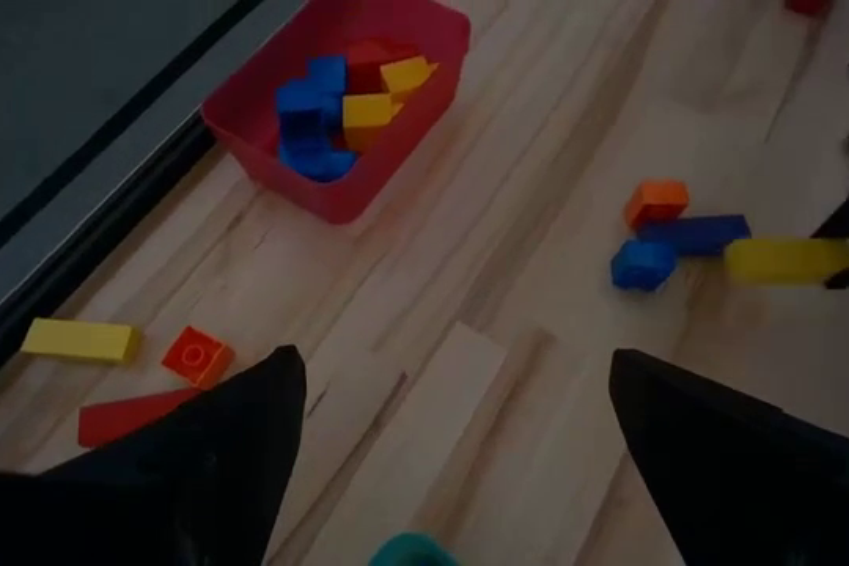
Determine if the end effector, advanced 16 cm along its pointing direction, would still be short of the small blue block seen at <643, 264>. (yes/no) Yes.
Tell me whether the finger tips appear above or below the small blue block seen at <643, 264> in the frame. Below.
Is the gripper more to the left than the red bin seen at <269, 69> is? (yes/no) No.
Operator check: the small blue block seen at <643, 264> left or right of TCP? Right.
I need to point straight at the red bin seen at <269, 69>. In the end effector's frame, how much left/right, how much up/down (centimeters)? Left: 13 cm; up: 8 cm.
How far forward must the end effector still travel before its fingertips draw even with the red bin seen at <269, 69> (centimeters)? 33 cm.
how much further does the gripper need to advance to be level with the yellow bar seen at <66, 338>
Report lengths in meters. 0.21 m.
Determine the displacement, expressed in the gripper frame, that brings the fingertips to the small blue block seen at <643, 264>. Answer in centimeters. Right: 14 cm; down: 5 cm; forward: 22 cm.
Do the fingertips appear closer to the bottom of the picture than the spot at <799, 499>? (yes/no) No.
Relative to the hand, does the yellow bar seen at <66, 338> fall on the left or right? Left.
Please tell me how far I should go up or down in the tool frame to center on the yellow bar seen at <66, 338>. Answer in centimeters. Down: 9 cm.
